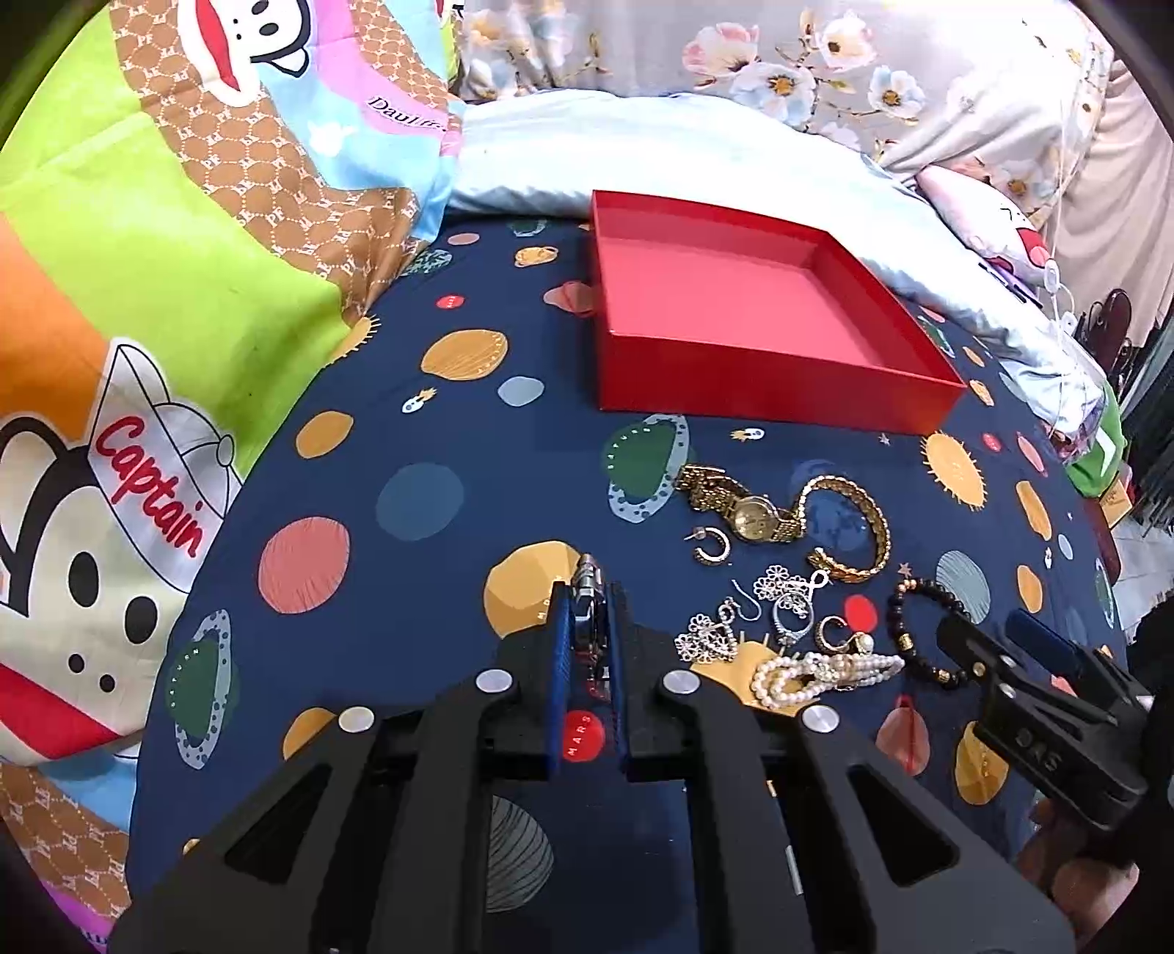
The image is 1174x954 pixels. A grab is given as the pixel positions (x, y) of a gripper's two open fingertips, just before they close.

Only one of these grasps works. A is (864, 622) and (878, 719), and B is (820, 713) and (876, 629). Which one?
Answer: A

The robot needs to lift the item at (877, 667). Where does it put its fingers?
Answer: [[836, 630], [854, 707]]

